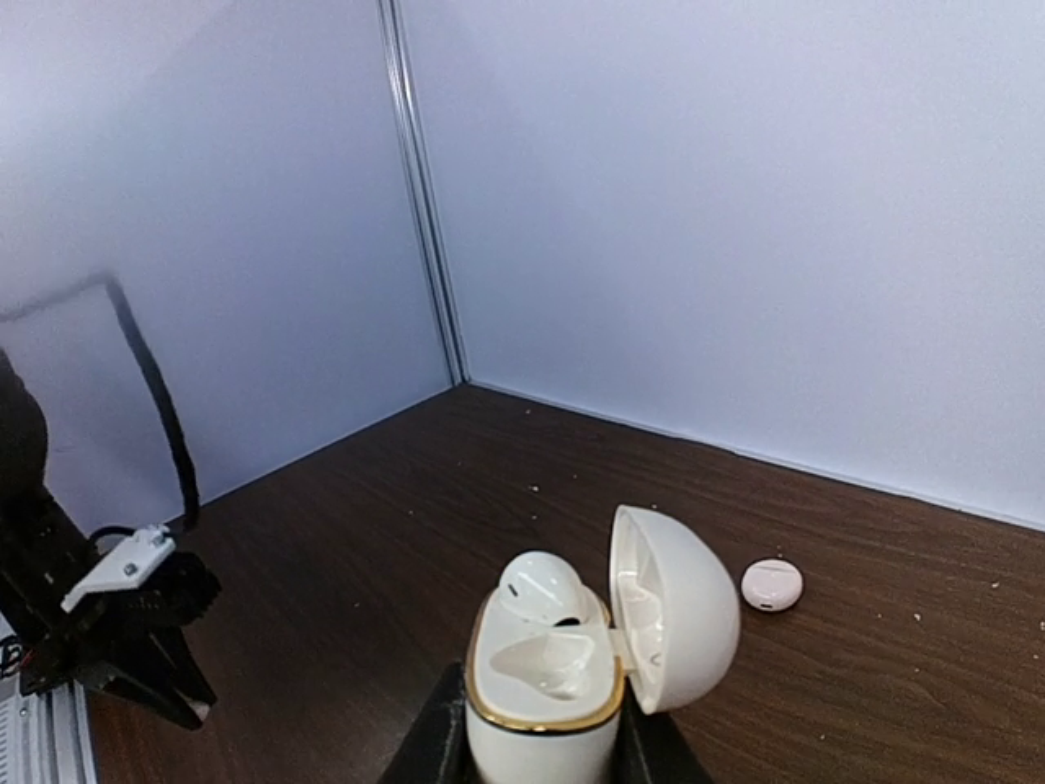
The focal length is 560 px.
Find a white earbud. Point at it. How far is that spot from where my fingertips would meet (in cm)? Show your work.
Where the fingertips would meet: at (539, 685), depth ~ 9.2 cm
White earbud: at (542, 588), depth ~ 8.8 cm
Ahead = object depth - fingertip depth = 8.8 - 9.2 = -0.4 cm
Right of the fingertips ~ 0.0 cm
Down from the fingertips ~ -2.1 cm
Straight-line distance = sqrt(ahead**2 + right**2 + down**2) = sqrt((-0.4)**2 + 0.0**2 + (-2.1)**2) = 2.1 cm
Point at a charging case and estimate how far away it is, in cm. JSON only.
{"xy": [546, 685], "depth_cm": 6.8}
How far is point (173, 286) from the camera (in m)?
0.659
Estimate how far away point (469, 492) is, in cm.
62.8
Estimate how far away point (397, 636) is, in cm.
42.4
